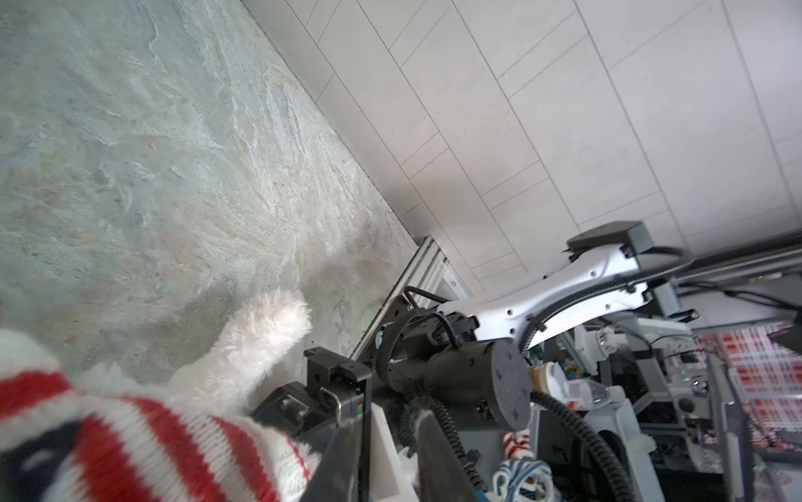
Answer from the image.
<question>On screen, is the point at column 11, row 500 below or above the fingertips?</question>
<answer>In the photo, the point at column 11, row 500 is below the fingertips.</answer>
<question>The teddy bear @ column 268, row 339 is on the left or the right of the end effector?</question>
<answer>Going by the photo, left.</answer>
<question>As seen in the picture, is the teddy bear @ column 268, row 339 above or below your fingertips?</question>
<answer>The teddy bear @ column 268, row 339 appears above the fingertips in the picture.</answer>
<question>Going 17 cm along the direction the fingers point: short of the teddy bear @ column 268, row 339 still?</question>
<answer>nope</answer>
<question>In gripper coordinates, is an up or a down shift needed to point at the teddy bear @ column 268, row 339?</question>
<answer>The gripper should go down.</answer>
